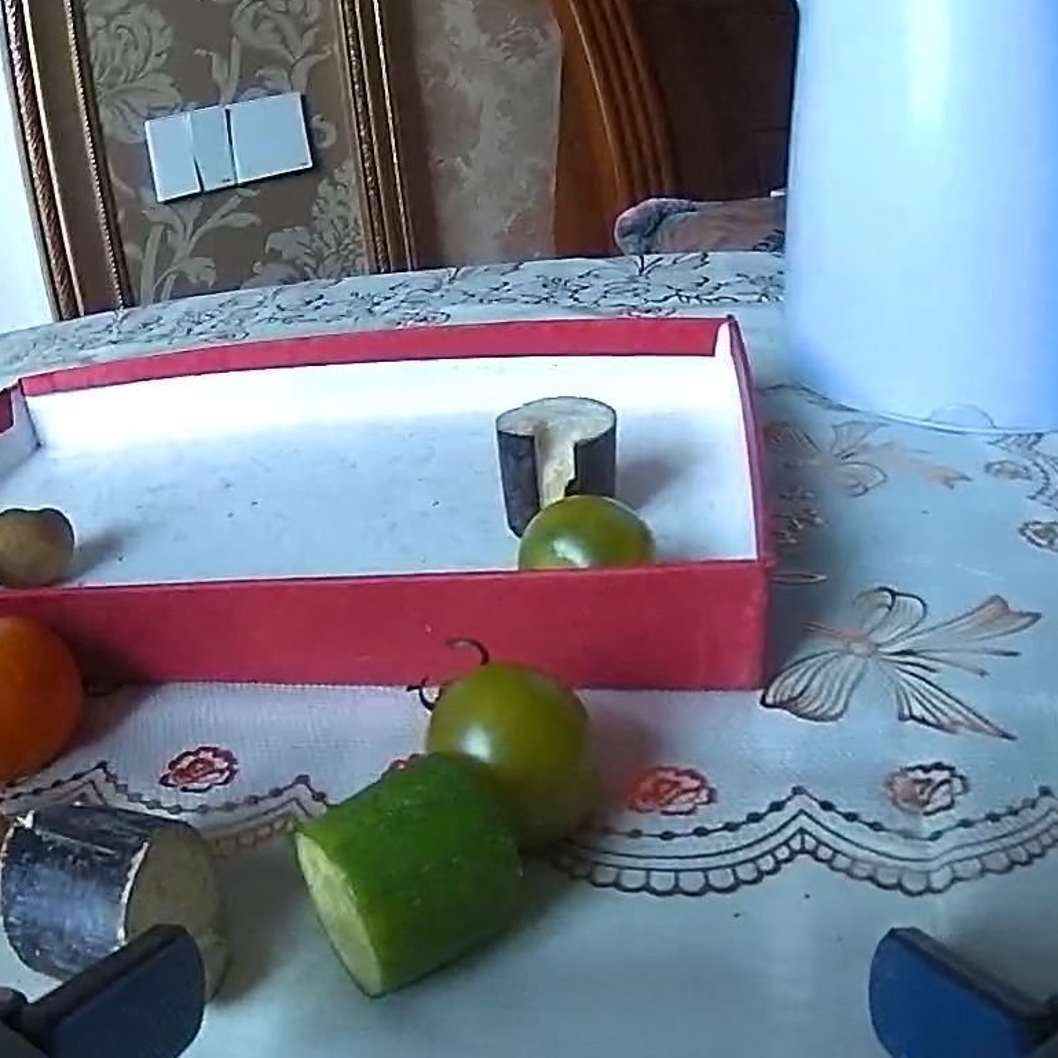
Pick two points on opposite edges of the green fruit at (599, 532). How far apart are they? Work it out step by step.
True size ≈ 3.0 cm
Opposite edges: (524, 532), (650, 532)
Size in pixels = 650 - 524 = 126 px
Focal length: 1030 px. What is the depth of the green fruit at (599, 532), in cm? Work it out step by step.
Depth = focal length * true size / size in pixels = 1030 * 3.0 / 126 = 24.5 cm
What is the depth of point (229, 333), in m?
0.559
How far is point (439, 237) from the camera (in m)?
1.167
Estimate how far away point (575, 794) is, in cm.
18.6
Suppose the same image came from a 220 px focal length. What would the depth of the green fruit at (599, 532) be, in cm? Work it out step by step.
Depth = focal length * true size / size in pixels = 220 * 3.0 / 126 = 5.2 cm
